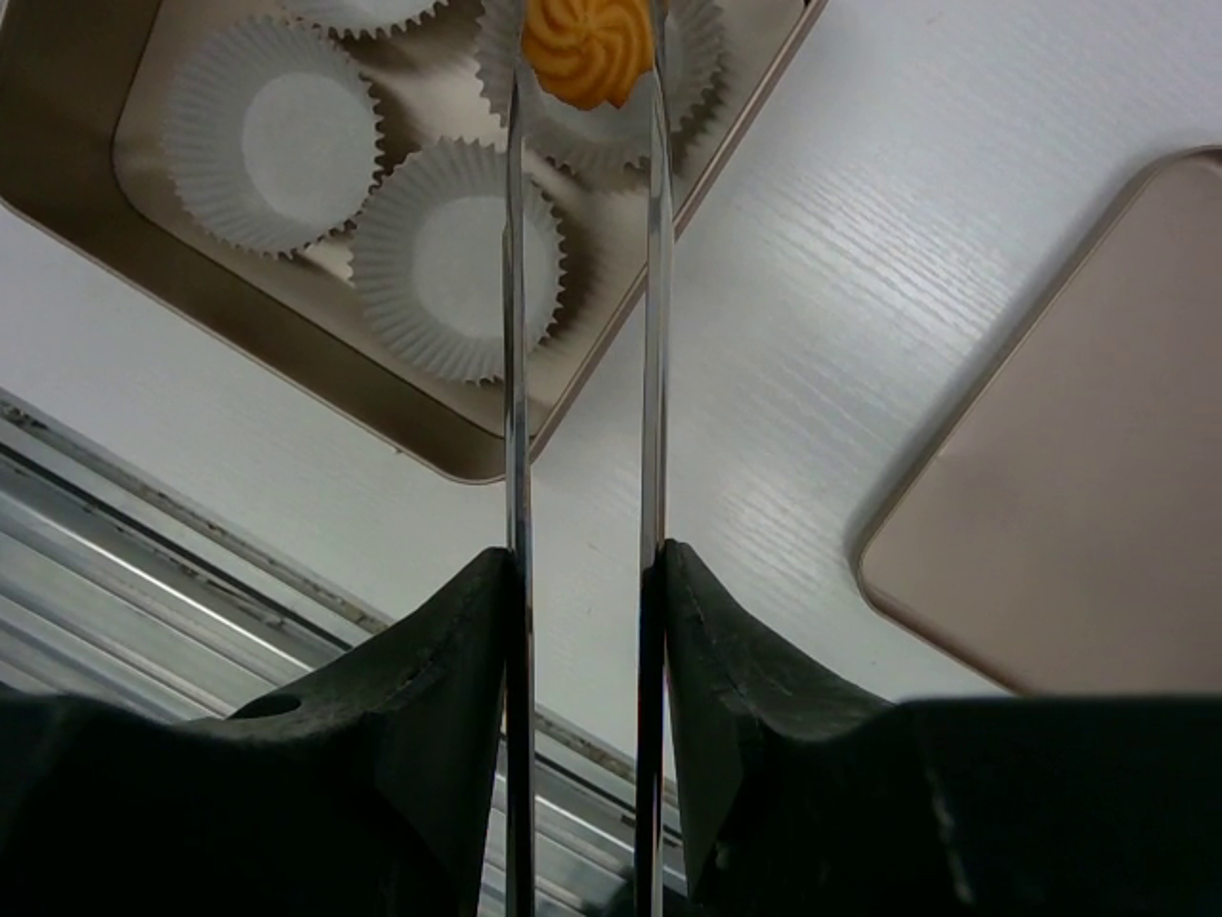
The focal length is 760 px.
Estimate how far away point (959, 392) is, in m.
0.264
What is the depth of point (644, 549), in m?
0.282
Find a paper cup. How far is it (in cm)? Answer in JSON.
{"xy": [270, 142], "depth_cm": 24.8}
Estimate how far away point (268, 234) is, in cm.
24.5
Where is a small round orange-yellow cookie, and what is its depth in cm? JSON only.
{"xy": [587, 48], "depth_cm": 19.7}
